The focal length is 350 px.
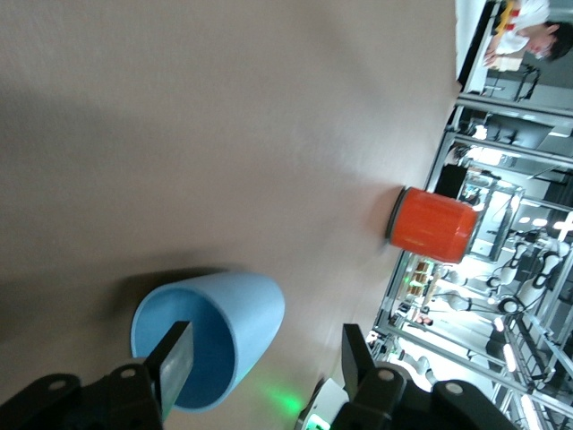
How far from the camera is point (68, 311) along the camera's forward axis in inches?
6.94

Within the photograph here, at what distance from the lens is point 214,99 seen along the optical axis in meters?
0.219

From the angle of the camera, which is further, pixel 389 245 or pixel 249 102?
pixel 389 245

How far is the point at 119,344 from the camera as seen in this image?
216mm

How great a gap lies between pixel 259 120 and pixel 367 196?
0.424 m

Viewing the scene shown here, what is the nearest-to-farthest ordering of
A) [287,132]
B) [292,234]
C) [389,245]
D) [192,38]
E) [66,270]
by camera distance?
[66,270]
[192,38]
[287,132]
[292,234]
[389,245]

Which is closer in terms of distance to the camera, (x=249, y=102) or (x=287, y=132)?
(x=249, y=102)

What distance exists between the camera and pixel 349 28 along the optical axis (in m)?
0.355

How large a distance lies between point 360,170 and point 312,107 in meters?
0.237

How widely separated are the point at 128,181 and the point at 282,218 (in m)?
0.197

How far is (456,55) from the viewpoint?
106.2 cm

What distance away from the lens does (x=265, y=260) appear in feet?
1.184

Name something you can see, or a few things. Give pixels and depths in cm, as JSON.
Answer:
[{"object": "large orange can", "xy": [432, 224], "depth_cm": 91.5}, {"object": "cup", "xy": [235, 313], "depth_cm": 21.3}]

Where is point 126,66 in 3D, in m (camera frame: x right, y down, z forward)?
(-0.076, -0.071, 0.161)

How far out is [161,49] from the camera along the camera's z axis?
0.175 m

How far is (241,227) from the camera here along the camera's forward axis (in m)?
0.297

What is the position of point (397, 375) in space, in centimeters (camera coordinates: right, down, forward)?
(3.5, 5.1, 11.1)

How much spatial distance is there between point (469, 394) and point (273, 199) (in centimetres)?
25.1
